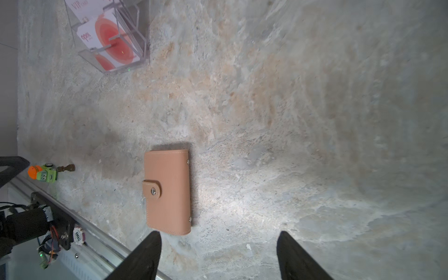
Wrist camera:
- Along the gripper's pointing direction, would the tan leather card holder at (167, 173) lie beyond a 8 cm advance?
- Yes.
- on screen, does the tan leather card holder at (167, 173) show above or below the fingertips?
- Above.
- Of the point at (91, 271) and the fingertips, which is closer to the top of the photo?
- The fingertips.
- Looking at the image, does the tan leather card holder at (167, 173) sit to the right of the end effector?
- No.
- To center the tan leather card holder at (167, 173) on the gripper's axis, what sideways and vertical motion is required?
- 7.1 cm to the left, 3.8 cm down.
